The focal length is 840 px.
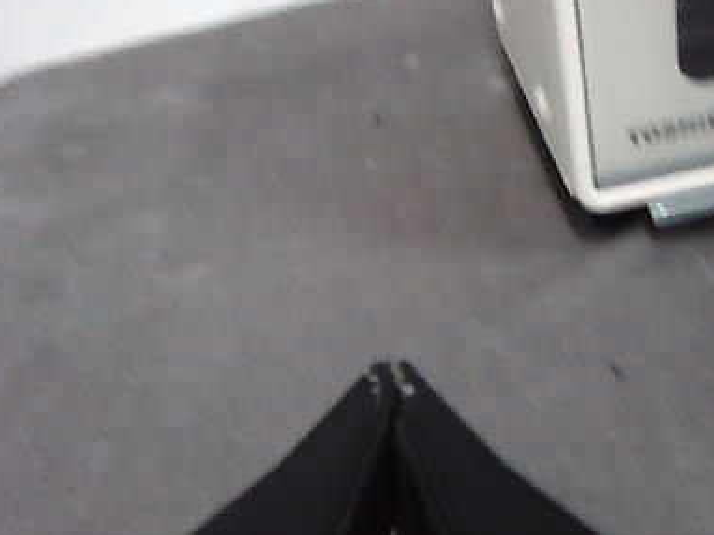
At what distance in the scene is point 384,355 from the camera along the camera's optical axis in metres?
0.33

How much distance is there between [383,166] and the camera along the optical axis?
0.45 meters

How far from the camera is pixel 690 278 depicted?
317mm

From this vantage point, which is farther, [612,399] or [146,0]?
[146,0]

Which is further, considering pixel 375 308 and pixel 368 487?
pixel 375 308

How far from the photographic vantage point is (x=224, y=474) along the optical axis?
29.9 cm

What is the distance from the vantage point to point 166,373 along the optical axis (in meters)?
0.35

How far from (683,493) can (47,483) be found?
21.9 cm

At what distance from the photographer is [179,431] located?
0.32m

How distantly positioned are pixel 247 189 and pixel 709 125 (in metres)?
0.25

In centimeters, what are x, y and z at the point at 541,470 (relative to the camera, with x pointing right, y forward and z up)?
(5.7, 26.6, -6.3)

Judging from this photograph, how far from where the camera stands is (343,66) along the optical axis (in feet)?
1.88

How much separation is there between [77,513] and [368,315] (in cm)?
12.8

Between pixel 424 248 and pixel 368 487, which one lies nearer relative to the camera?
pixel 368 487

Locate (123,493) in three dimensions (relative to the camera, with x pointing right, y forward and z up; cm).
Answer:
(-8.1, 30.5, -7.8)

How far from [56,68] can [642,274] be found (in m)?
0.57

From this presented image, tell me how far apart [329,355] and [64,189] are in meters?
0.26

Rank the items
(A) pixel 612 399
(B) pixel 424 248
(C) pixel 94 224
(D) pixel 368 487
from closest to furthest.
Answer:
1. (D) pixel 368 487
2. (A) pixel 612 399
3. (B) pixel 424 248
4. (C) pixel 94 224

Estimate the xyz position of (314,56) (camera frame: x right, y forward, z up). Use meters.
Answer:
(-0.031, 0.600, 0.151)

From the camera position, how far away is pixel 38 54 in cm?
72.7

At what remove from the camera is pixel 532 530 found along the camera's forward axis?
8.2cm

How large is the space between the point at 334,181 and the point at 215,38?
302 millimetres

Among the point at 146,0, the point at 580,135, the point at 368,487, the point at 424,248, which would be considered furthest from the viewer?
the point at 146,0
